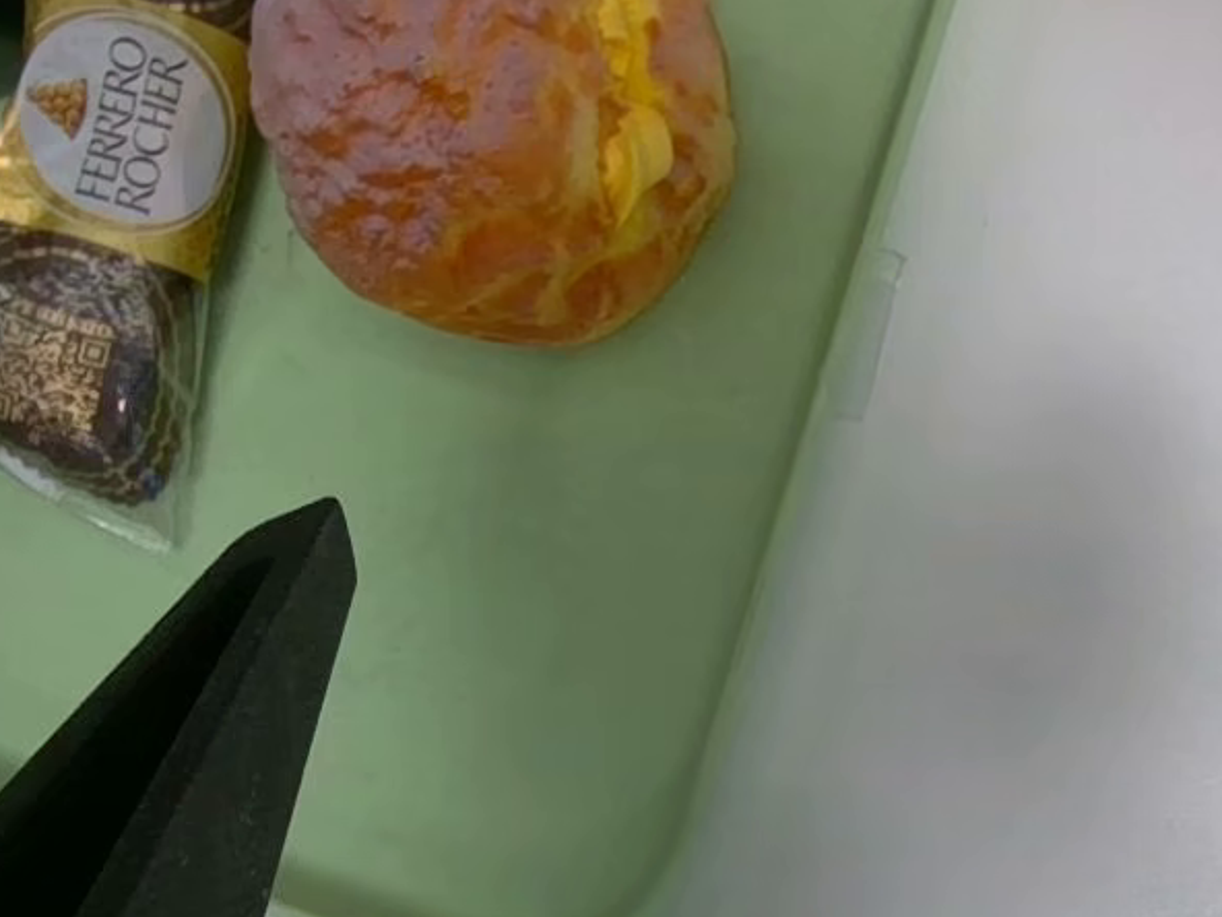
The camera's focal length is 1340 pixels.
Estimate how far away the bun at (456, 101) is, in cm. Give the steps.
True size: about 7.3 cm
Endpoints: (252, 101), (729, 101)
Size in pixels = 729 - 252 = 477 px
Distance from the camera = focal length * true size / size in pixels = 1340 * 7.3 / 477 = 20.5 cm
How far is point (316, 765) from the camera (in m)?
0.239
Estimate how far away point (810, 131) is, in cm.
23.9
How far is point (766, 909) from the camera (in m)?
0.226
